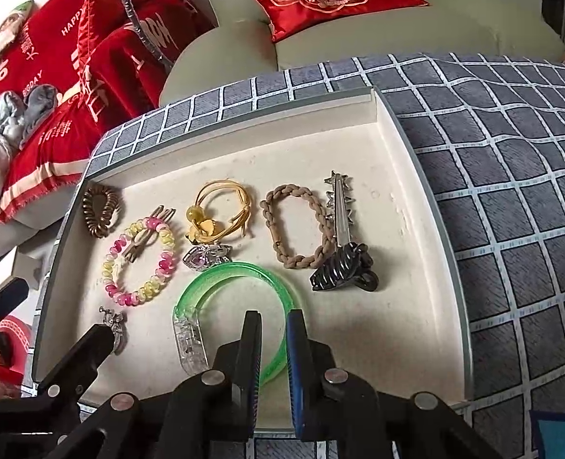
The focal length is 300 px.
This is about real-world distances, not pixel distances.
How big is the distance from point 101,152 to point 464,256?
412mm

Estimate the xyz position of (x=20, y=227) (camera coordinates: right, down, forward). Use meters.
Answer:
(-1.244, -0.031, 0.995)

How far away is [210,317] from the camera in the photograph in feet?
0.562

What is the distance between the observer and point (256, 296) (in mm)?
171

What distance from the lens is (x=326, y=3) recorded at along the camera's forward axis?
55.0 cm

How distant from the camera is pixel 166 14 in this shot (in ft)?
2.749

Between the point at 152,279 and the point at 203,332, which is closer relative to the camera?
the point at 203,332

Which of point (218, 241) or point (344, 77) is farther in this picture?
point (344, 77)

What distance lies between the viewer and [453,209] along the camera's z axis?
0.167 meters

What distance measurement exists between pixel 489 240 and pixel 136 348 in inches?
9.55

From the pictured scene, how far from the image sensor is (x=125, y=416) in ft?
0.178

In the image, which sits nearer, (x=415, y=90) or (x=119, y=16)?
(x=415, y=90)

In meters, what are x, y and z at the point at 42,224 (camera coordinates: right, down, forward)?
(-1.103, -0.042, 1.032)

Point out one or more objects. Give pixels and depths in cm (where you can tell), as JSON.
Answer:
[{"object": "silver clip", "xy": [341, 211], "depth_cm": 17.8}, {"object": "grey checked cloth", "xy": [543, 231]}]

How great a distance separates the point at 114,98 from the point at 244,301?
75.7 centimetres

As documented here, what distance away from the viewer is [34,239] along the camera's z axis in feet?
4.168

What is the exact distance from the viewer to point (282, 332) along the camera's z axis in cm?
15.6

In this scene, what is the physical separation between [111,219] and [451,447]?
0.298 m
